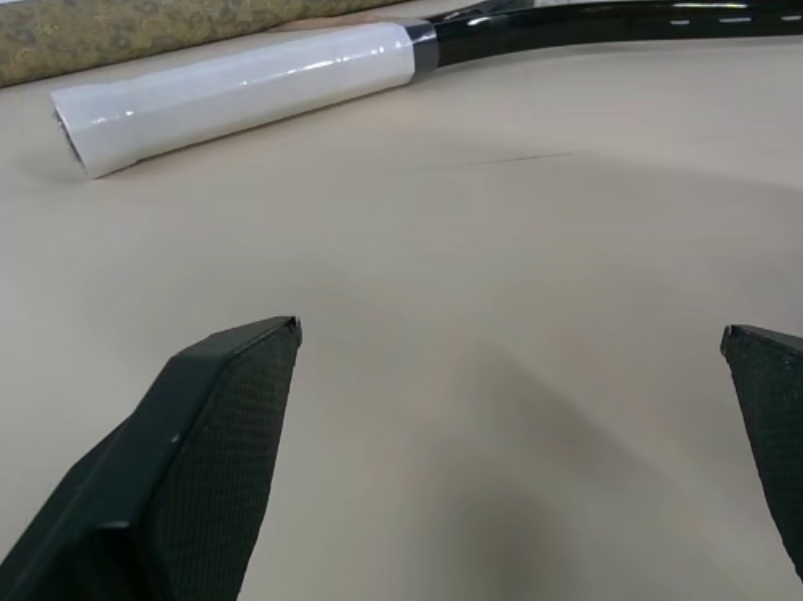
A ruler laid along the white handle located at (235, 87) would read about 6.3 in.
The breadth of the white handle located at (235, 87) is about 1.2 in.
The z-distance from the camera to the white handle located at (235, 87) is 10.3 in.
